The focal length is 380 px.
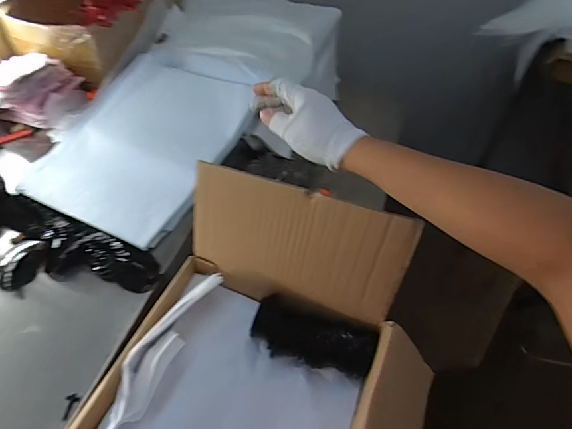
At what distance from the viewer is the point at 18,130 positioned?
77.3 cm

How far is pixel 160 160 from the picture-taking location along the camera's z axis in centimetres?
68.4

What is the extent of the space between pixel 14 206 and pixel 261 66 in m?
0.526

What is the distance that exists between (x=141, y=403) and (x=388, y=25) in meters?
1.345

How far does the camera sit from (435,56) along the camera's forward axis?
1.199 meters

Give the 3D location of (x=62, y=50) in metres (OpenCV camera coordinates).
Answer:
(-0.478, -0.347, 0.794)

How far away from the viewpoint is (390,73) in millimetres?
1332

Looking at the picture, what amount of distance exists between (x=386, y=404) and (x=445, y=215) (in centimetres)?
23.3

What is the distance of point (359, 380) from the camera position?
48.3cm

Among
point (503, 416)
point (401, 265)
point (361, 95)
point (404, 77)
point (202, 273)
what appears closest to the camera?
point (401, 265)

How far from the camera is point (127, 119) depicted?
0.739 m

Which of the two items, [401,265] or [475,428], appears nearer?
[401,265]

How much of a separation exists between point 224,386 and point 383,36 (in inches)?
49.76

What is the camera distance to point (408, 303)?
1.218m

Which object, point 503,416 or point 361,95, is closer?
point 503,416

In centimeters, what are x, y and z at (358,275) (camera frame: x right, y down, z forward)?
(8.5, 7.5, 45.6)

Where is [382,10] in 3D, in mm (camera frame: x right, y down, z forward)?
(315, -680, 1350)

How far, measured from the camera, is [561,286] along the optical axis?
0.297 m

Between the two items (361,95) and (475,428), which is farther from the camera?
(361,95)

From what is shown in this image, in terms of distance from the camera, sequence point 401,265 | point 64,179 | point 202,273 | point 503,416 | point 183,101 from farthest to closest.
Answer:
point 503,416
point 183,101
point 64,179
point 202,273
point 401,265

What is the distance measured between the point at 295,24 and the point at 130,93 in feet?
1.358

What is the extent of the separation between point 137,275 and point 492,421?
105.2 cm

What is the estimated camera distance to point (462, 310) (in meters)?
1.047
